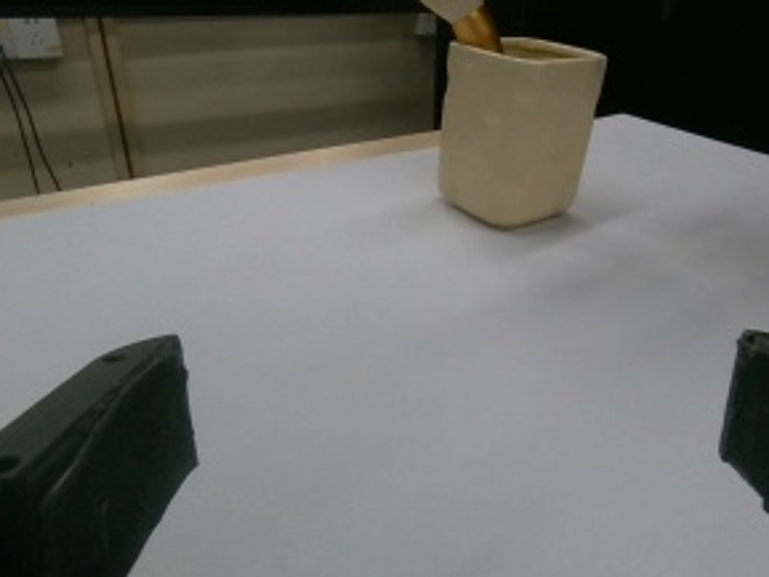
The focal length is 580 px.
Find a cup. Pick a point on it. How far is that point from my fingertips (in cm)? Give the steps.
Where the fingertips would meet: pixel (449, 358), depth ~ 11.4 cm
Cup: pixel (522, 91), depth ~ 34.0 cm
Ahead = object depth - fingertip depth = 34.0 - 11.4 = 22.6 cm
Right of the fingertips ~ 6.3 cm
Down from the fingertips ~ -14.2 cm
Total distance = sqrt(ahead**2 + right**2 + down**2) = sqrt(22.6**2 + 6.3**2 + (-14.2)**2) = 27.4 cm
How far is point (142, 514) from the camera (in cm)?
7.7
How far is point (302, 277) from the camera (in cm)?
32.4
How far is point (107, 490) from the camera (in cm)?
6.9
